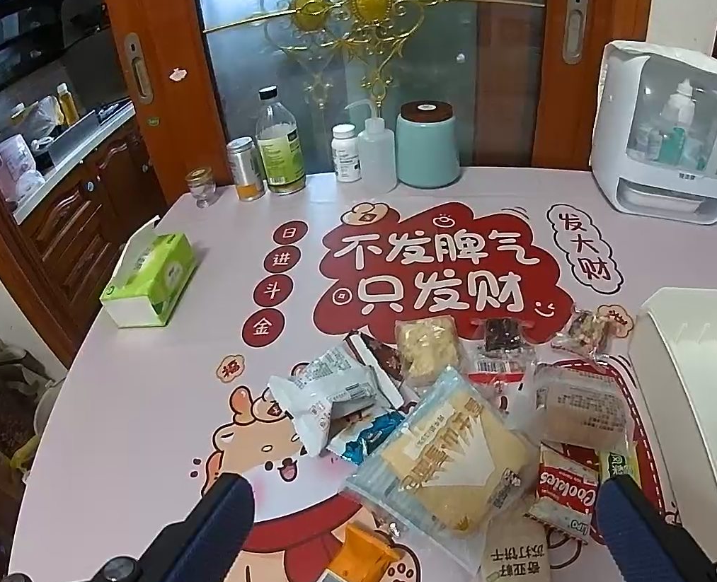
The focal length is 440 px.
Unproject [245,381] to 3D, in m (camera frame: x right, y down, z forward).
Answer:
(-0.124, 0.095, 0.457)

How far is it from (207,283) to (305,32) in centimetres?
45.4

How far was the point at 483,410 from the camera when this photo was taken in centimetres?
34.0

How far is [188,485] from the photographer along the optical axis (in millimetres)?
371

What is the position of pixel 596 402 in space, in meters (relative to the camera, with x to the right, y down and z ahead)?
(0.200, 0.090, 0.319)

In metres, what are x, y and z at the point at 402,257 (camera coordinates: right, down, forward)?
(0.058, -0.045, 0.579)

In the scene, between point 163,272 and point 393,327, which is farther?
point 163,272

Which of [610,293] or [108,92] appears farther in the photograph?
[108,92]

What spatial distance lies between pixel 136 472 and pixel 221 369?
0.153m

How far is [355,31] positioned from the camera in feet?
2.123

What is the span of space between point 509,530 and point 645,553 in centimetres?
26.5

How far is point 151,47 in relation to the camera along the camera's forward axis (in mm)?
655

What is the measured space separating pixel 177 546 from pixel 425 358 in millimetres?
362

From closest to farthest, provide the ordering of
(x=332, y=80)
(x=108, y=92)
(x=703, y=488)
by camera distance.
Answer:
(x=703, y=488) → (x=332, y=80) → (x=108, y=92)

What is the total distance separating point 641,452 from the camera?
1.074 feet

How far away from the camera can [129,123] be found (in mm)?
1630

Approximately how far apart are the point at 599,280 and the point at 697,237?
26.5cm

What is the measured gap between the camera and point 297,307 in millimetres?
533

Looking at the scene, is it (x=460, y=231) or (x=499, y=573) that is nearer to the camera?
(x=499, y=573)

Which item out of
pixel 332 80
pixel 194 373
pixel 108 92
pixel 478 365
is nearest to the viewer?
pixel 478 365

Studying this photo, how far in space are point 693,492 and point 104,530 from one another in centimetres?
55.8

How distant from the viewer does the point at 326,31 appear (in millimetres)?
654

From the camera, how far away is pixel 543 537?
28.1 centimetres
